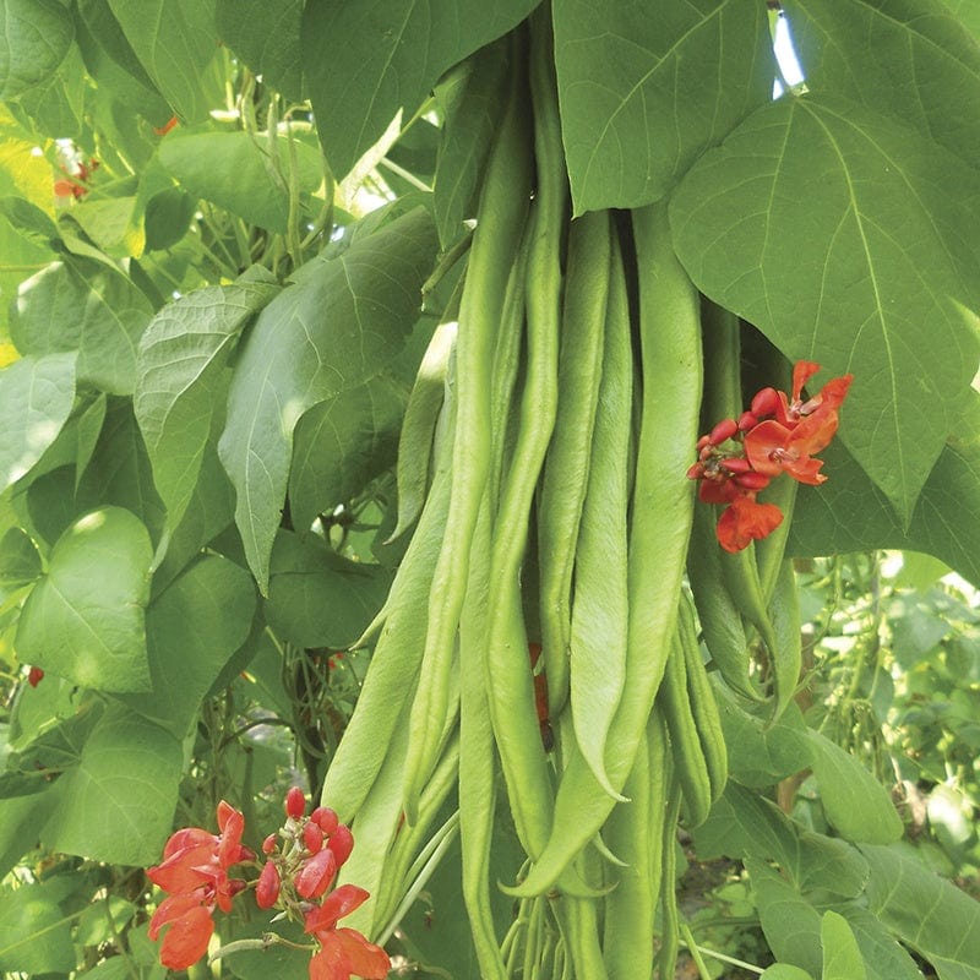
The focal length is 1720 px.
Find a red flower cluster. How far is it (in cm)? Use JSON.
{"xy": [766, 453], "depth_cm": 51.1}
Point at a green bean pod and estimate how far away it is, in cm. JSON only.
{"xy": [528, 467], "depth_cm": 51.3}
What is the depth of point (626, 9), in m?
0.526
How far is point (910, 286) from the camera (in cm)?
52.6
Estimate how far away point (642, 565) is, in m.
0.509
